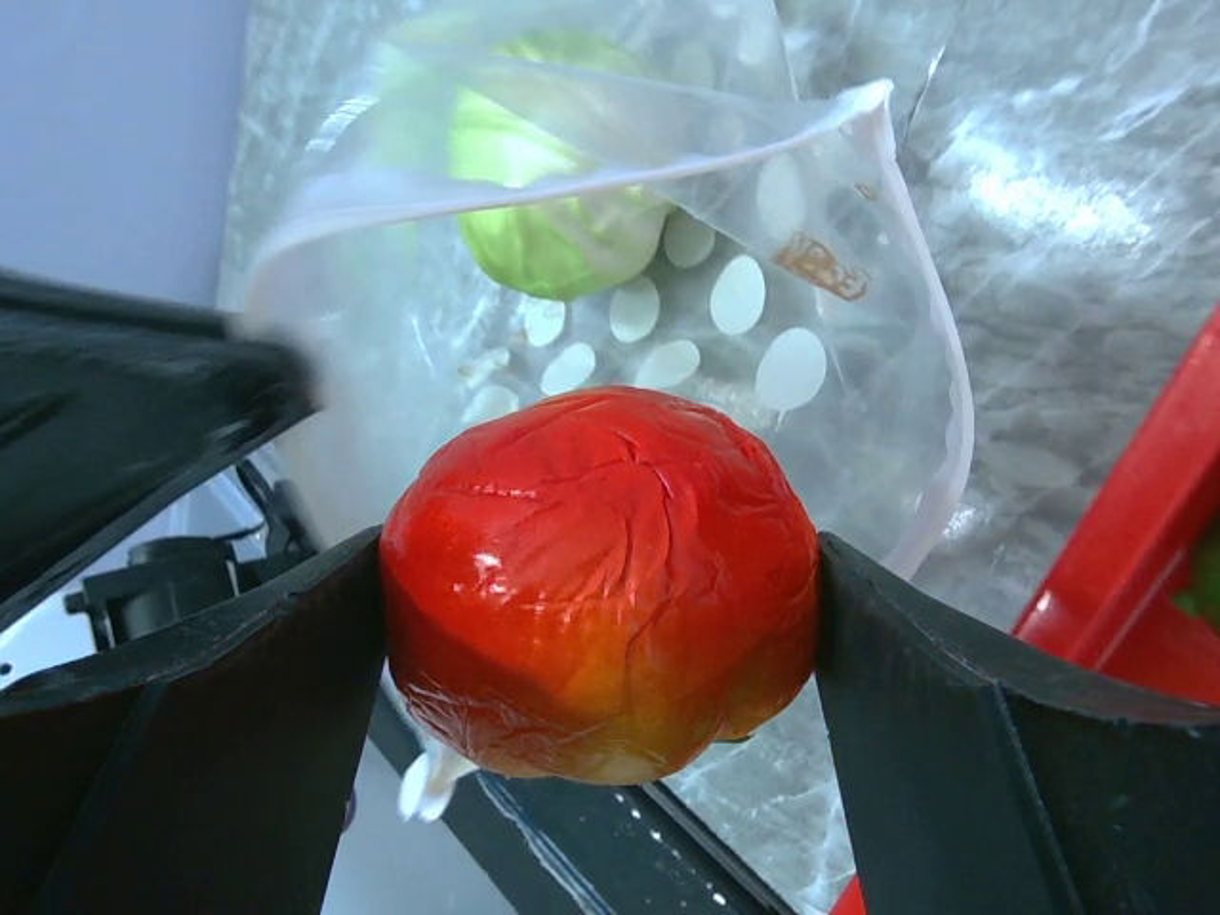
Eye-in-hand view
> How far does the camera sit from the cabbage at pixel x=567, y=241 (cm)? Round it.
Close to 27cm.
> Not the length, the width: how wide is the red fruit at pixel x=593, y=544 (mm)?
It's about 71mm across.
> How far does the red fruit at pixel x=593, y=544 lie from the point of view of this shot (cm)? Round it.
Its depth is about 11cm.
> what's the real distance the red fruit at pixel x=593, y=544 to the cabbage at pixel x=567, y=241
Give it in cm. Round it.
approx 19cm
